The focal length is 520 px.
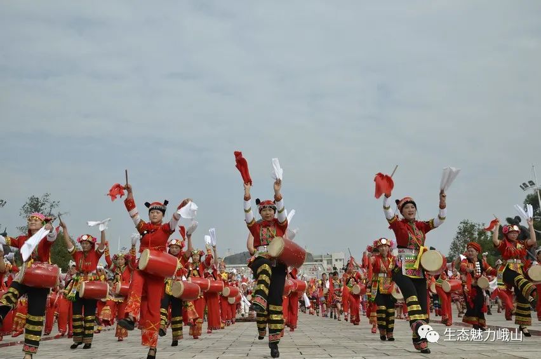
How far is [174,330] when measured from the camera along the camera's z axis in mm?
10445

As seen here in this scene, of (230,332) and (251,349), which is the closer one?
(251,349)

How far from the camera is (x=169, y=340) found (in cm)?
1188

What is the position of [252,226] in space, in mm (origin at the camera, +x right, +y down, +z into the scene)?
(-280, 727, 8078)

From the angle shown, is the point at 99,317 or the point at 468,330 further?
the point at 99,317

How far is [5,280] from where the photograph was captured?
14922 mm

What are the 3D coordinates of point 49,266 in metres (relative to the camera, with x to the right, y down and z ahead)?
(-3.27, 1.28, 7.71)

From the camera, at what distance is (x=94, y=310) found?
10742 millimetres

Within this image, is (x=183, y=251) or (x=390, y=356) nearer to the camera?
(x=390, y=356)

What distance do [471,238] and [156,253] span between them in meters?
47.7

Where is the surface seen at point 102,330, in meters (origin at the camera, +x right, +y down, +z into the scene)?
(-5.85, 5.27, 18.20)

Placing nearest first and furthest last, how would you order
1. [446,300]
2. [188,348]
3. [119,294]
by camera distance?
[188,348] → [119,294] → [446,300]

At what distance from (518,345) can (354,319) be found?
11694 millimetres

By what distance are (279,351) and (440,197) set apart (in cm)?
346

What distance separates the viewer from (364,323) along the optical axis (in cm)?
2092

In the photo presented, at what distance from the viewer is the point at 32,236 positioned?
296 inches

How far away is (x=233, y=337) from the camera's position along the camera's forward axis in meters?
12.8

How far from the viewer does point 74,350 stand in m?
9.67

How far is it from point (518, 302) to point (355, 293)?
9.03 metres

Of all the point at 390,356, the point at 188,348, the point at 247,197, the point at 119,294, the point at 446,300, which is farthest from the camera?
the point at 446,300

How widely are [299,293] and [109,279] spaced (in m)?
6.13

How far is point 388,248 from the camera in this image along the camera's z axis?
508 inches

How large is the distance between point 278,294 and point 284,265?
17.5 inches
